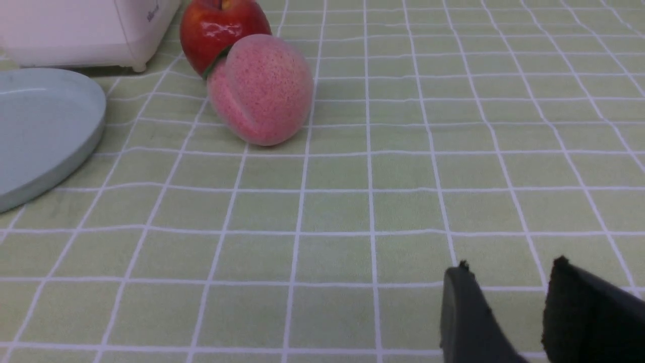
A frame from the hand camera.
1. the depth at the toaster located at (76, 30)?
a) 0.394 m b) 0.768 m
a
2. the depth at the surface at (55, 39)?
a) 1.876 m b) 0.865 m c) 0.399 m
c
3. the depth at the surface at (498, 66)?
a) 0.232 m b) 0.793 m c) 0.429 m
c
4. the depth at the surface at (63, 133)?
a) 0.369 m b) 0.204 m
a
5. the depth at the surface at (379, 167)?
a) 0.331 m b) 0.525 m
a
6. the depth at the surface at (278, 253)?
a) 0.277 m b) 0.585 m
a
